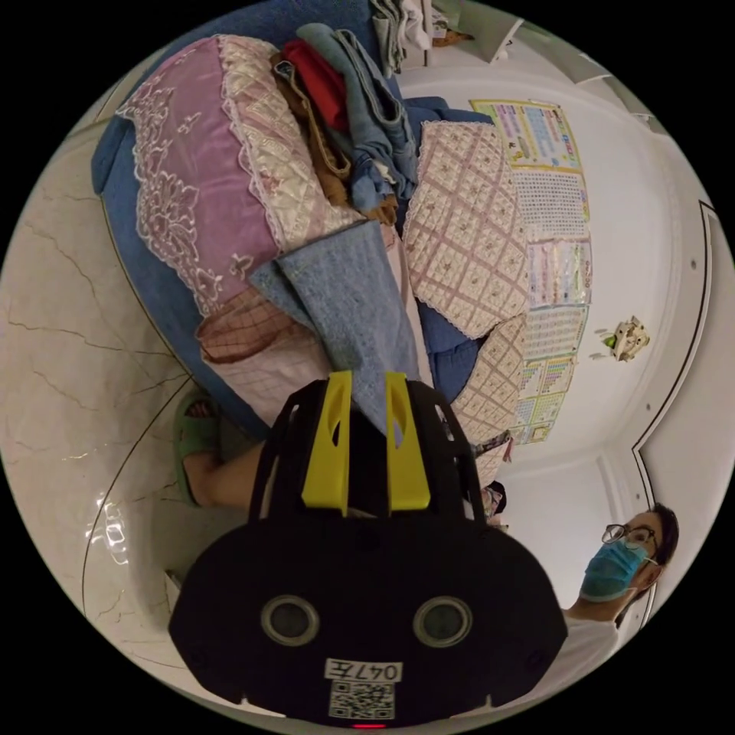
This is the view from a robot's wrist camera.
| the spot at pixel (308, 254) compared to the spot at pixel (339, 267), nearer | the spot at pixel (308, 254) |
| the spot at pixel (530, 514) depth | 2679mm |
| the spot at pixel (285, 217) camera depth | 246mm |
| front-most of the spot at pixel (261, 305), the spot at pixel (230, 482) | the spot at pixel (261, 305) |
